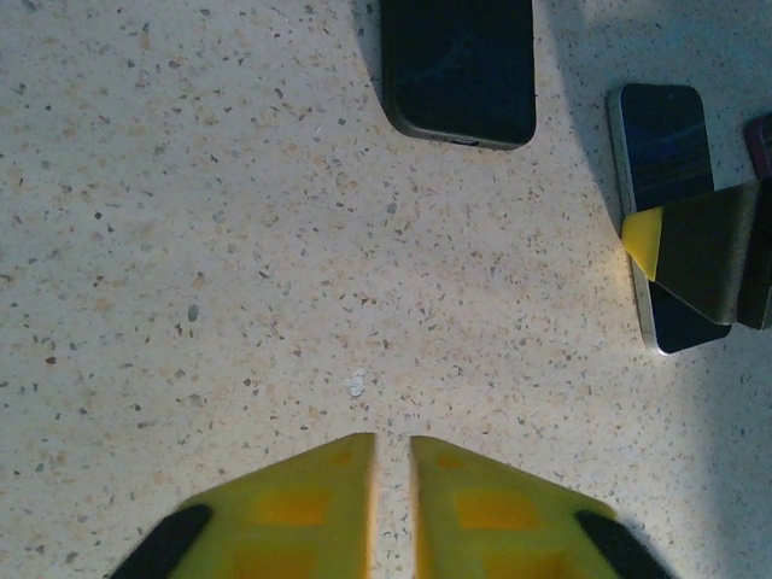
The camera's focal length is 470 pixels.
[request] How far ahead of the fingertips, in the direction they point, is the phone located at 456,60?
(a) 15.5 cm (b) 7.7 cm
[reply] (a) 15.5 cm
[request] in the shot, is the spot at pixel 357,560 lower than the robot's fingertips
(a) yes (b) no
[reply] (a) yes
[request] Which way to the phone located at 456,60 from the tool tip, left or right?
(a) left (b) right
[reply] (b) right
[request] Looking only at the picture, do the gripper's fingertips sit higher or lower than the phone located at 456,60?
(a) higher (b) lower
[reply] (b) lower
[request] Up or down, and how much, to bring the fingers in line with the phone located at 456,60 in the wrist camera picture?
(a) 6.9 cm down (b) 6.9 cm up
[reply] (b) 6.9 cm up
